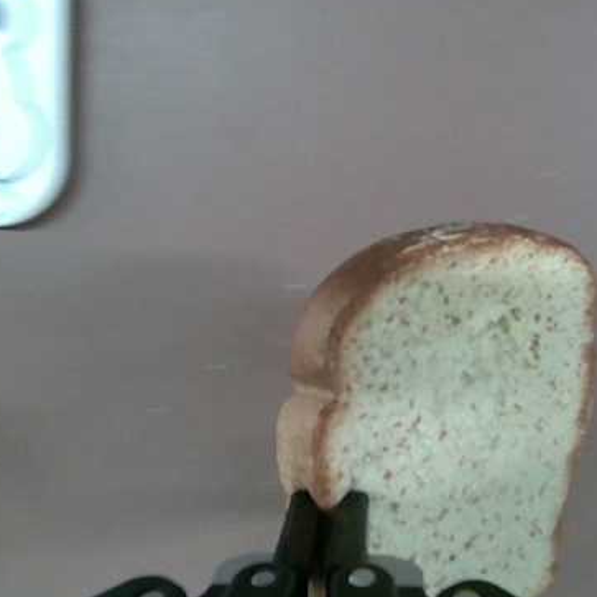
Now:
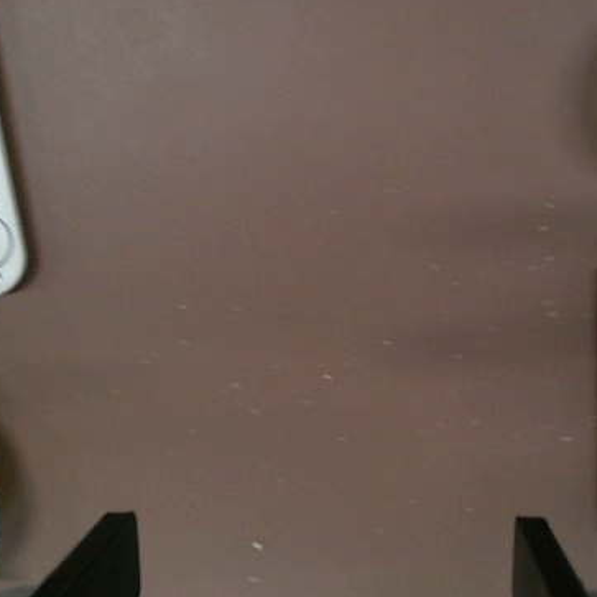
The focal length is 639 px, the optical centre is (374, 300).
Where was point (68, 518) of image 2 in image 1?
out of view
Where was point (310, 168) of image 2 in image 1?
[528, 104]
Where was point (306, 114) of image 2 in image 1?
[539, 24]
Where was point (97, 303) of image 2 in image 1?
[162, 264]
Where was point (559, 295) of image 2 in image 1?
out of view
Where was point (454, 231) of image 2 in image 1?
out of view
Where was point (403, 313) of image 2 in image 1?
out of view
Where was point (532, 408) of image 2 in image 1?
out of view
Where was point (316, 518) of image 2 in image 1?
out of view
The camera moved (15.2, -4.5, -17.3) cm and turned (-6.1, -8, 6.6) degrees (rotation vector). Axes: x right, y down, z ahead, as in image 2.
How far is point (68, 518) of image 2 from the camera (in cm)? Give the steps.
In image 1: out of view, so can't triangulate
Depth ≈ 55.5 cm
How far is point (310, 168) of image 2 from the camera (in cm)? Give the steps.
In image 1: (528, 104)
Lens distortion: small
Without the rotation = (528, 104) rotated by (6.1, 8, -6.6) degrees = (605, -7)
Parallax in x = 605 − 310 = 295 px
Pixels from centre = 605 − 374 = 231 px
Depth = (focal length × move right − pixels from centre × move ahead) / parallax = (639 × 15.2 − 231 × (-17.3)) / 295 = (9712.8 − (-3996.3)) / 295 = 13709.1 / 295 = 46.5 cm
